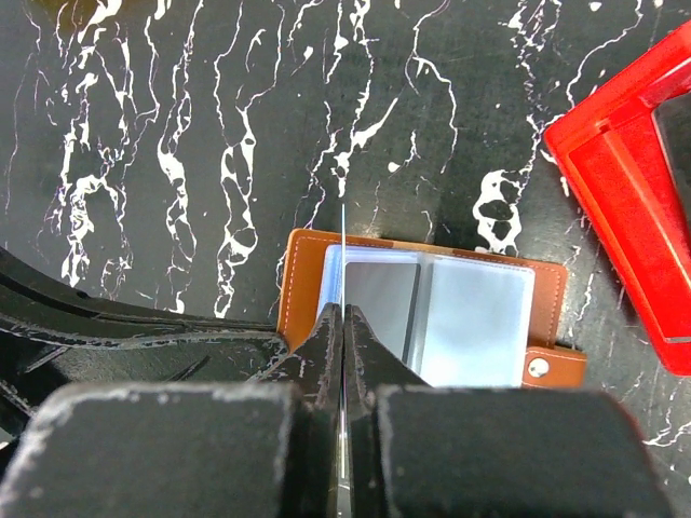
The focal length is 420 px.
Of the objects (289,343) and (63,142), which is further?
(63,142)

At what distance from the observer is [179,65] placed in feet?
0.946

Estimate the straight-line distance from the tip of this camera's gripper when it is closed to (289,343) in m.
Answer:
0.048

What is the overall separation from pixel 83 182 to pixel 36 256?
0.257 feet

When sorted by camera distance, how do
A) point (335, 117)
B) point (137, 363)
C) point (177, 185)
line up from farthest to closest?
point (177, 185) → point (335, 117) → point (137, 363)

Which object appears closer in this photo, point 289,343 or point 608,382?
point 289,343

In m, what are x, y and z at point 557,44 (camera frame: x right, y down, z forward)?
(0.106, -0.112, 0.213)

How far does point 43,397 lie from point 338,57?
0.223 metres

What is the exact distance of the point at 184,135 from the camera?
289 mm

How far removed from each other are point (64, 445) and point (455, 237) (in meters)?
0.218

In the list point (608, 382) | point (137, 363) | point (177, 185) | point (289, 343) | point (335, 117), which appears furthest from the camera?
point (177, 185)

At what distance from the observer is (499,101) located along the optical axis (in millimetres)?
223

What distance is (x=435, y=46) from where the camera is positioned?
233mm

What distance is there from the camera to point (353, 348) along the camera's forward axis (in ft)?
0.339

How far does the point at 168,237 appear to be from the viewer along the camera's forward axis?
29.6 centimetres

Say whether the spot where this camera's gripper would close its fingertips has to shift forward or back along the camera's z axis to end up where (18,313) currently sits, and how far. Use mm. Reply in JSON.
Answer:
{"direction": "back", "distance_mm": 23}

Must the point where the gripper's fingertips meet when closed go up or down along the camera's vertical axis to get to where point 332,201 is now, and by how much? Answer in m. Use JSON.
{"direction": "up", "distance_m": 0.057}

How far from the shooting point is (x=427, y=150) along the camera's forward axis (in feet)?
0.775

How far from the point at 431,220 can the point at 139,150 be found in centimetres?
21.5

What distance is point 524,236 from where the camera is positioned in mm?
222

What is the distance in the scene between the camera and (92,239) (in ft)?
1.047

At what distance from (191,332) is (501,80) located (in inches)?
7.76

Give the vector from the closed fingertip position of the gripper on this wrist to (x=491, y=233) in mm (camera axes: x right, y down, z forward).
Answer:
(78, -35, 78)

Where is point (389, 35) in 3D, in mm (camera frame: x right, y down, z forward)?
(23, -131, 241)

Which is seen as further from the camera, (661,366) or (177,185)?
(177,185)

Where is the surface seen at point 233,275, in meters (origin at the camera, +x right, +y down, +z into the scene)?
(-0.077, 0.008, 0.279)

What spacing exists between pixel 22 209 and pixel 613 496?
0.430 meters
